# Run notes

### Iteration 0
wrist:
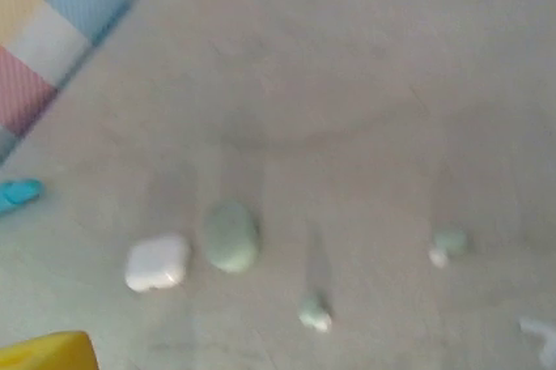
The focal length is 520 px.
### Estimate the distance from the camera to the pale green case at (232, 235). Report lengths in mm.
393

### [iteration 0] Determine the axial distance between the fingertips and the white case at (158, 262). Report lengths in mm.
275


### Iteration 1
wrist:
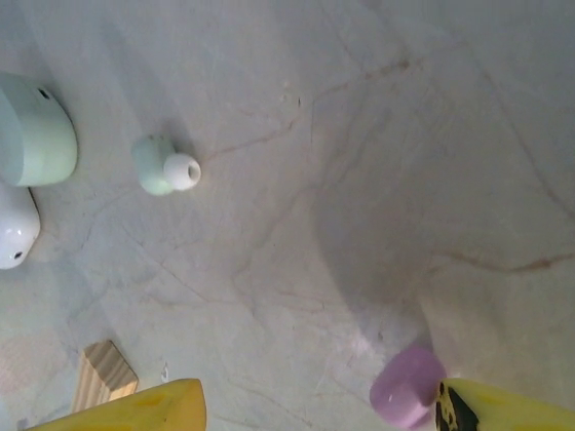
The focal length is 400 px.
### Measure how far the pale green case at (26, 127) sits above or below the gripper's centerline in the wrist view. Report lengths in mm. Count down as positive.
-44


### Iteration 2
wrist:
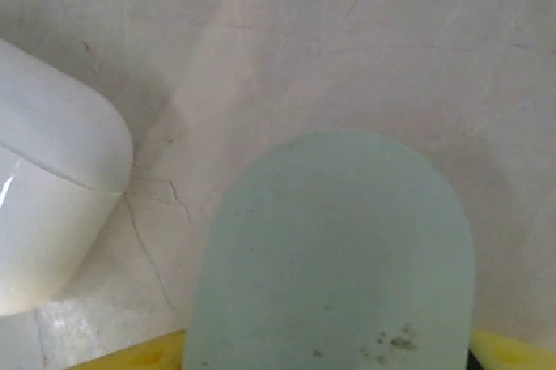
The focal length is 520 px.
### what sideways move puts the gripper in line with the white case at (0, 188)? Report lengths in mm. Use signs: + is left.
+54

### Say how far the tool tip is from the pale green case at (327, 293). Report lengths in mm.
27

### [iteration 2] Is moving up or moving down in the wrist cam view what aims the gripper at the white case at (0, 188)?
up

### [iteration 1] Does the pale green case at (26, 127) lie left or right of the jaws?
left

